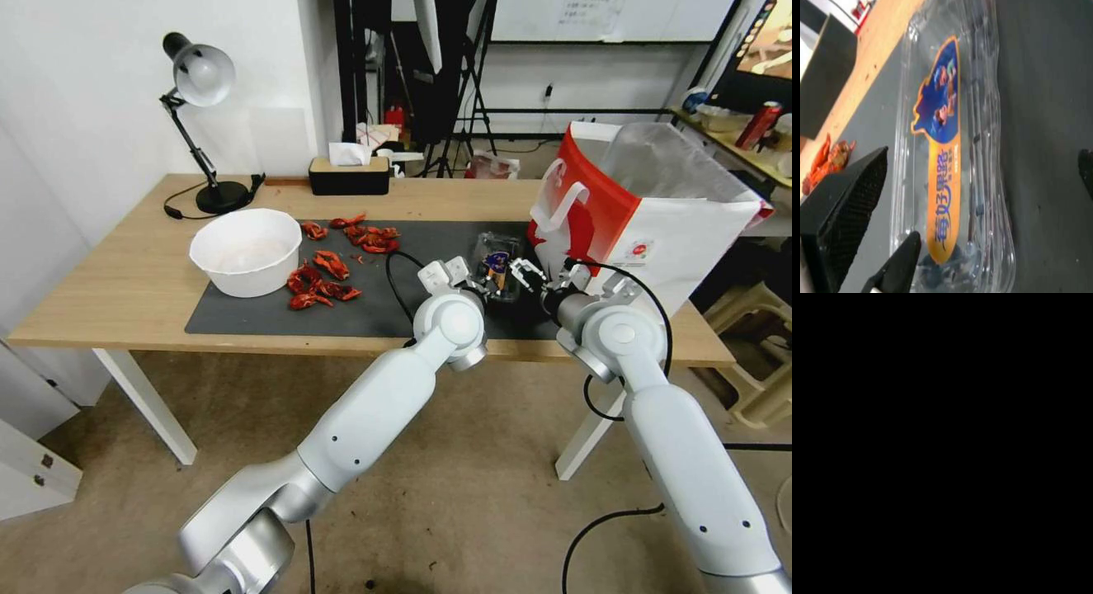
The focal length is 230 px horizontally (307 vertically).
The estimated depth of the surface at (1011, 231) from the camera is 14.3 cm.
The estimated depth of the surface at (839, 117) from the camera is 51.5 cm.
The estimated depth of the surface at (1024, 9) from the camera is 18.6 cm.
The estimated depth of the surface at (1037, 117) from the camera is 15.1 cm.
